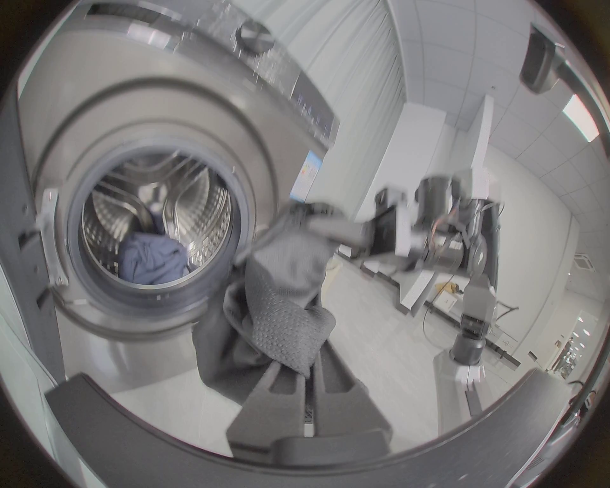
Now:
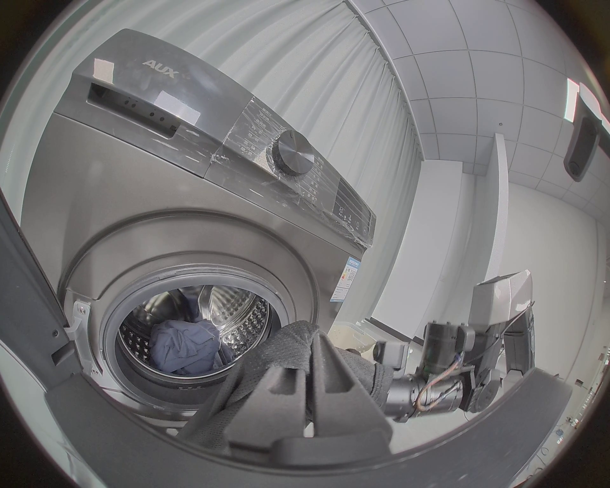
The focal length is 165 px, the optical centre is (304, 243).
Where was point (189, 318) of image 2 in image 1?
[155, 234]
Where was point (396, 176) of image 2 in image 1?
[375, 110]
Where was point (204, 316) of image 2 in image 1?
[170, 235]
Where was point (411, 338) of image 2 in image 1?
[375, 270]
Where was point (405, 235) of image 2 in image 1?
[377, 172]
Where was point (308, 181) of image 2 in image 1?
[267, 63]
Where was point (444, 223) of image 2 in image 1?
[417, 166]
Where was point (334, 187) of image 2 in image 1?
[294, 76]
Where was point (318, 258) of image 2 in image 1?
[277, 143]
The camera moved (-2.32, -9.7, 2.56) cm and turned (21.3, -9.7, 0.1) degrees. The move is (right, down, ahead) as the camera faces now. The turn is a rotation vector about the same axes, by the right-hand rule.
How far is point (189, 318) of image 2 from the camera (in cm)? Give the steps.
Match in image 1: (155, 234)
Lens distortion: too large to triangulate
Depth ≈ 41.7 cm
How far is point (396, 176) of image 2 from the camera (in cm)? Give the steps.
Match in image 1: (375, 110)
Lens distortion: too large to triangulate
Depth ≈ 168.1 cm
